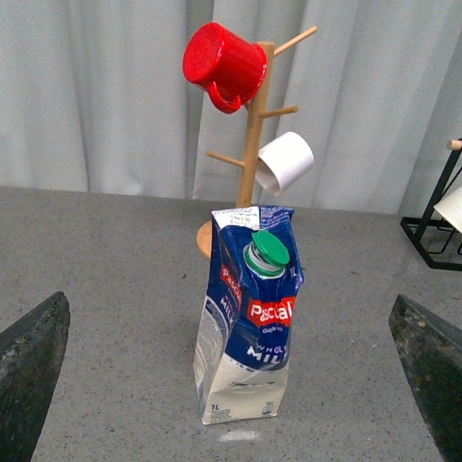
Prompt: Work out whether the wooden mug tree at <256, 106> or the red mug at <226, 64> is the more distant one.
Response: The wooden mug tree, I'd say.

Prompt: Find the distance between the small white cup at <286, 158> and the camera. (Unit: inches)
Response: Around 20.3 inches.

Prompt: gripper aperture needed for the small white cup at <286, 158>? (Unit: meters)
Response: My estimate is 0.086 meters.

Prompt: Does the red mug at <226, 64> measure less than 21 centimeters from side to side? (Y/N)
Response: Y

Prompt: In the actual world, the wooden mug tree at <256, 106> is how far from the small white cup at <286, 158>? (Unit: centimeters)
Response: I'd say 8.7 centimeters.

